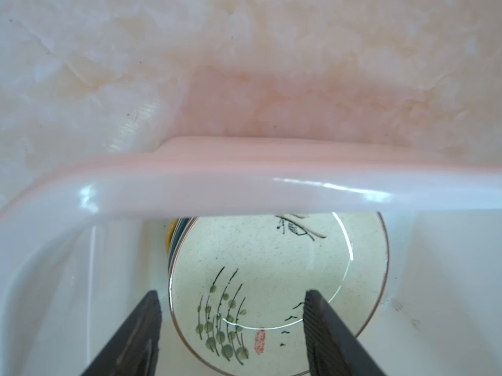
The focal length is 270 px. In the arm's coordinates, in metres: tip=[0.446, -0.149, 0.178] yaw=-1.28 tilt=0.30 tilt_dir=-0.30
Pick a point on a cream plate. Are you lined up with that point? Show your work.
Cream plate: at (245, 263)
Spot straight below the gripper: (205, 168)
Error right in the image: about 0.023 m
Error up in the image: about -0.046 m
Image right, in the arm's axes = (cos(yaw), sin(yaw)) = (cos(-1.28), sin(-1.28)) = (0.287, -0.958)
Image up, in the arm's axes = (-sin(yaw), cos(yaw)) = (0.958, 0.287)
Move = error right * image right + error up * image up = 0.023 * (0.287, -0.958) + (-0.046) * (0.958, 0.287) = (-0.037, -0.035) m
Target = tip + move = (0.446, -0.149) + (-0.037, -0.035) = (0.409, -0.184) m
Distance to move = sqrt((-0.037)^2 + (-0.035)^2) = 0.051 m
Lined up (within 0.02 m)? 0.051 >= 0.02, so no
